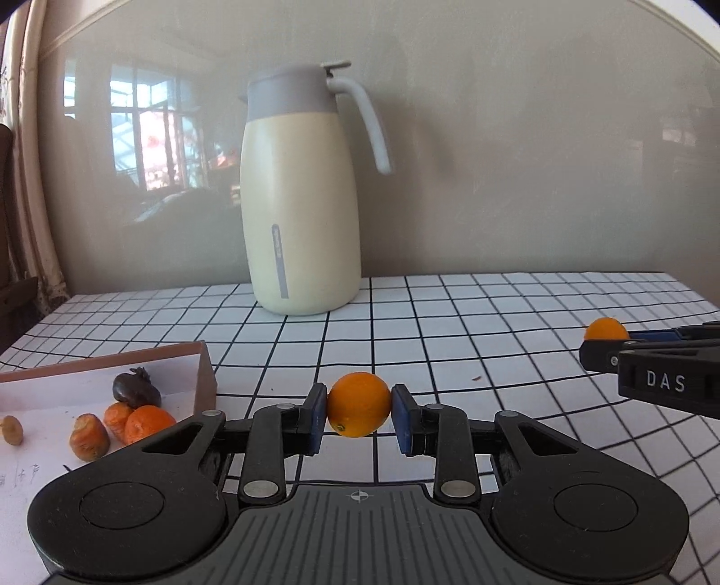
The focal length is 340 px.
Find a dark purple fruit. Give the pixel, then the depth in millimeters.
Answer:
[137,386], 207 millimeters

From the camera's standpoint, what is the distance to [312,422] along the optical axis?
0.10 meters

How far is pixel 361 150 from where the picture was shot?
1.388 feet

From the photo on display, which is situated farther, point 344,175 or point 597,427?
point 344,175

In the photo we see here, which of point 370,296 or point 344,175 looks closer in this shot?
point 344,175

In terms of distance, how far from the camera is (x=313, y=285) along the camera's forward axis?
0.35 meters

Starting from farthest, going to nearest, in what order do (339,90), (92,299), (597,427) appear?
(92,299) → (339,90) → (597,427)

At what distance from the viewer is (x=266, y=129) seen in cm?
29.4

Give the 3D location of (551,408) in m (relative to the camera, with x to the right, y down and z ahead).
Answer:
(0.146, 0.074, 0.217)

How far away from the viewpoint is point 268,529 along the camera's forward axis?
0.159 feet

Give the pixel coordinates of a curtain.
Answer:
[22,179]

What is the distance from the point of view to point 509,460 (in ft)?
0.24

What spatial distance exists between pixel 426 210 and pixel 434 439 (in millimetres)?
411

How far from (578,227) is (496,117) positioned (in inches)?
8.83

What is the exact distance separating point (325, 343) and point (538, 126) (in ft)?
1.41

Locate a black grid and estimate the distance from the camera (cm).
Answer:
[473,360], 28.3 cm

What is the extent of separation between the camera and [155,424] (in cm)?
17.5

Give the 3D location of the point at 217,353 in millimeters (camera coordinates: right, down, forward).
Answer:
(-140, 43, 311)

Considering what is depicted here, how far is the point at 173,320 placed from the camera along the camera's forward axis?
379 millimetres

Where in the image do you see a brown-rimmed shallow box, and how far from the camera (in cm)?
[205,360], 23.3 cm

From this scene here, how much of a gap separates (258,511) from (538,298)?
0.41 metres
